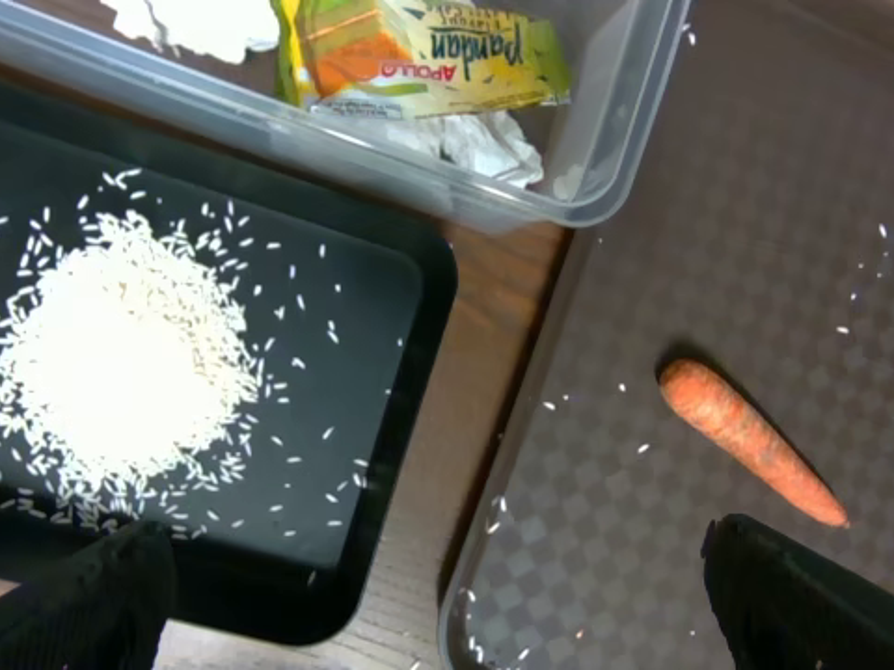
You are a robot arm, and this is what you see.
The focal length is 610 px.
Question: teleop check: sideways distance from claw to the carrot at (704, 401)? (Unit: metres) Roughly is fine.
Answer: 0.13 right

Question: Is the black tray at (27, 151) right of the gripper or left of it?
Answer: left

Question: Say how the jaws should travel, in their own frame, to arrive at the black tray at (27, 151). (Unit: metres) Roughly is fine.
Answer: 0.18 left, 0.03 up and 0.21 forward

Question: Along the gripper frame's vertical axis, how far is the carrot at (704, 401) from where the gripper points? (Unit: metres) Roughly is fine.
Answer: 0.08 down

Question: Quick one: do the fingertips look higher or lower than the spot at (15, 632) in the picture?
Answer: higher

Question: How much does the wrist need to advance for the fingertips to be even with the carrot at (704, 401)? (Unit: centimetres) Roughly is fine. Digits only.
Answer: 18

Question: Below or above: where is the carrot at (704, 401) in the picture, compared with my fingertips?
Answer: above

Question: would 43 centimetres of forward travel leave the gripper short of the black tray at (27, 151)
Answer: no

